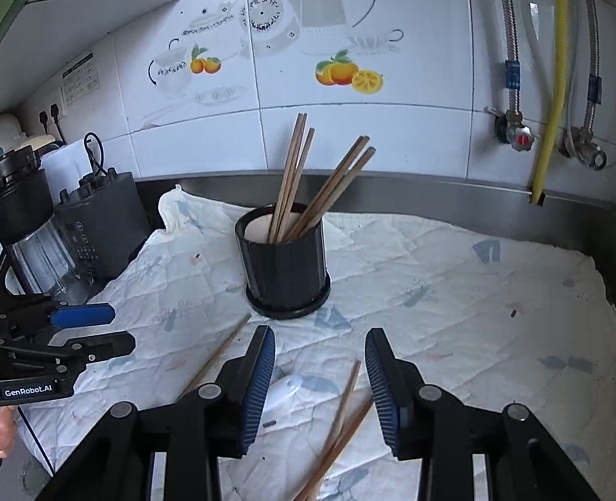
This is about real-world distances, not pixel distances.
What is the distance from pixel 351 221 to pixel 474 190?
19.7 centimetres

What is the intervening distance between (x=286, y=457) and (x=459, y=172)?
433 mm

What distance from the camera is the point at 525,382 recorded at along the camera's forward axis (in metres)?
0.23

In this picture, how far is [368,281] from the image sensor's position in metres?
0.40

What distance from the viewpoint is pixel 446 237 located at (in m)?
0.41

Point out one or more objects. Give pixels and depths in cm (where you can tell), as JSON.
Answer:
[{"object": "tiled wall", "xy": [537, 136]}, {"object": "black blender", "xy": [28, 229]}, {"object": "black ribbed holder", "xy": [285, 272], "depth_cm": 33.0}]

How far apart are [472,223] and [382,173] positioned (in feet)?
0.53

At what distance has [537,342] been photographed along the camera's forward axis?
10.55 inches

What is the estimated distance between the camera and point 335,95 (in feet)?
1.31

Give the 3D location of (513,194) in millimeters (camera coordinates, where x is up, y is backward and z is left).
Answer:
(85, -369, -304)

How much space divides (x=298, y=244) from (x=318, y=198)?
0.07 metres

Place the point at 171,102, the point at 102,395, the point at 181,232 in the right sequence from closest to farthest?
the point at 102,395, the point at 171,102, the point at 181,232

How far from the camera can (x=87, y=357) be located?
15.3cm

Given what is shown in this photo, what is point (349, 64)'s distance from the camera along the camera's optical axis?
36.9 cm

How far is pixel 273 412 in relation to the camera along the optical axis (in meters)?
0.26

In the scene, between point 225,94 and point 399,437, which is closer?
point 399,437

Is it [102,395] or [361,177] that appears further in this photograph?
[361,177]

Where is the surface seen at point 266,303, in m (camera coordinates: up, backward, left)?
(-0.066, -0.367, 0.052)
